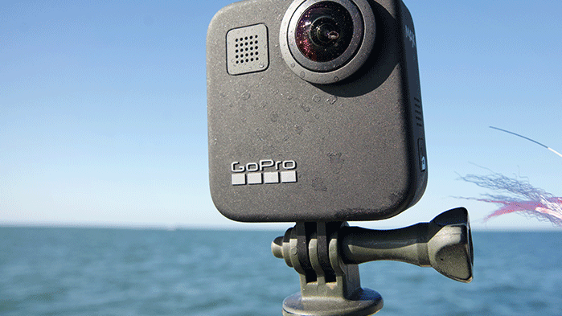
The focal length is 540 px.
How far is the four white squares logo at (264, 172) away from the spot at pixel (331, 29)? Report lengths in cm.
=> 4.6
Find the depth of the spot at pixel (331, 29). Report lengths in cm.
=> 15.4
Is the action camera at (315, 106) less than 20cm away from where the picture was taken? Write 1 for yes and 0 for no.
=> 1
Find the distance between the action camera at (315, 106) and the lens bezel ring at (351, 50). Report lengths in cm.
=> 1.9
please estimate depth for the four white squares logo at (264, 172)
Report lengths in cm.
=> 15.9
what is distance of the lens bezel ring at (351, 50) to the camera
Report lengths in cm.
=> 14.9
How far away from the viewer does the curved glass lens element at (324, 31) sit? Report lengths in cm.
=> 15.4
